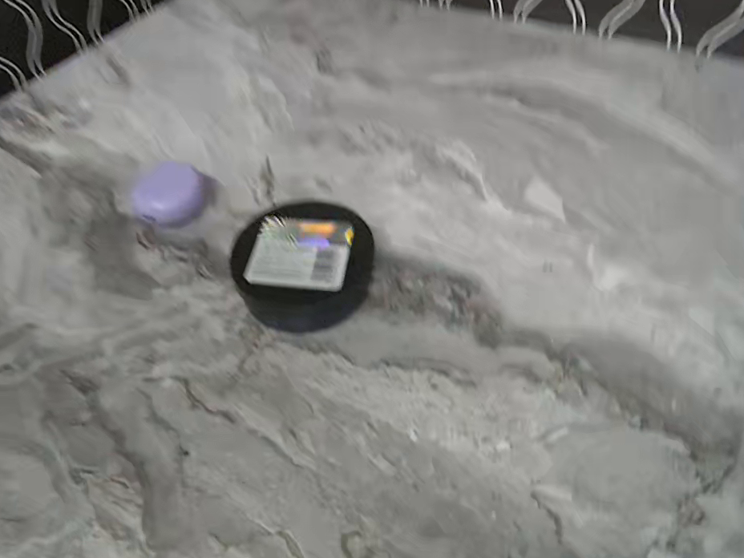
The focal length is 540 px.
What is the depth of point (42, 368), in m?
0.294
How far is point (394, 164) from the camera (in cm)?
38.4
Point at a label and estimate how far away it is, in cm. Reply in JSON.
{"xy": [298, 255], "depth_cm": 30.2}
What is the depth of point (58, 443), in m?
0.264
